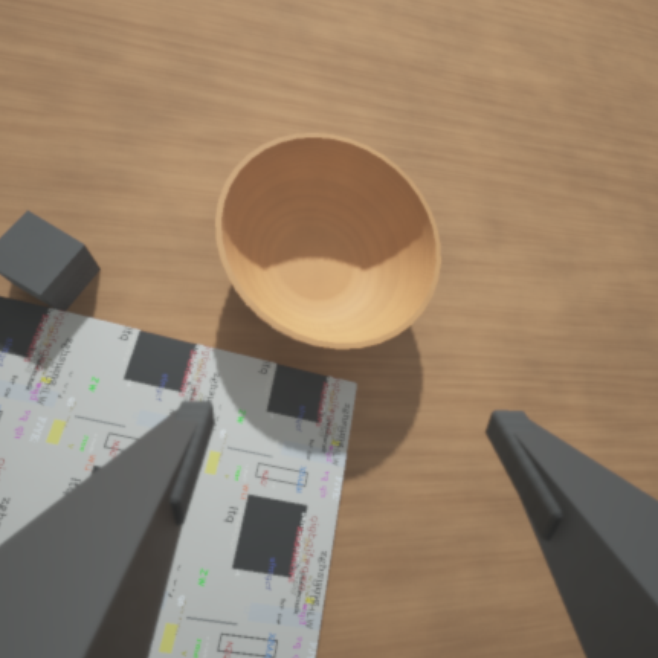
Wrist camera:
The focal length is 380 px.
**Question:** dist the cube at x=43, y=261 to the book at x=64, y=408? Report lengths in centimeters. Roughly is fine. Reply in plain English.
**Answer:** That's roughly 7 centimeters.

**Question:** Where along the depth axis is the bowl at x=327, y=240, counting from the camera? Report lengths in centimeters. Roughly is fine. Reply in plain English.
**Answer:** Maybe 25 centimeters.

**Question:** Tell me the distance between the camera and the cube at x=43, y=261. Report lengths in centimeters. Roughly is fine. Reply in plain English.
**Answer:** About 17 centimeters.

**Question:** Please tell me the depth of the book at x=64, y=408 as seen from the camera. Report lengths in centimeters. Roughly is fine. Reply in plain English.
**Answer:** Looks like 18 centimeters.

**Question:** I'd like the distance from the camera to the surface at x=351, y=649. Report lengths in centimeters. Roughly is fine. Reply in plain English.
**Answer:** Around 20 centimeters.

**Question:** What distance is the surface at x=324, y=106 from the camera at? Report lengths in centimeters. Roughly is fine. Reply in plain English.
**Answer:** 29 centimeters, roughly.

